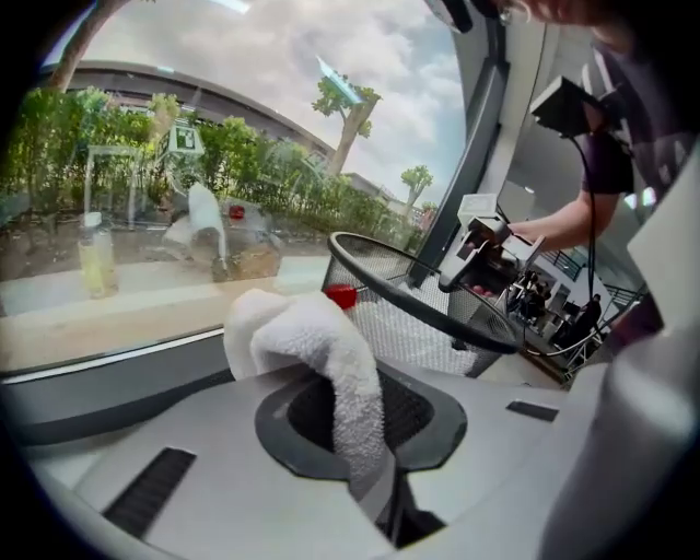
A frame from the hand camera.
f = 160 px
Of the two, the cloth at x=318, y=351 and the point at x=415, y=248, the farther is the point at x=415, y=248.
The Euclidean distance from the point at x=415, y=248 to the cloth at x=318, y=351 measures 101.7 centimeters.
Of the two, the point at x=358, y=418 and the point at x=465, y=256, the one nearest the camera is the point at x=358, y=418.
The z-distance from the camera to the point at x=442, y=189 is 84.7 centimeters.
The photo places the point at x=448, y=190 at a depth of 85.8 centimeters.
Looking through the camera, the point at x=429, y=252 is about 101.6 centimeters away.
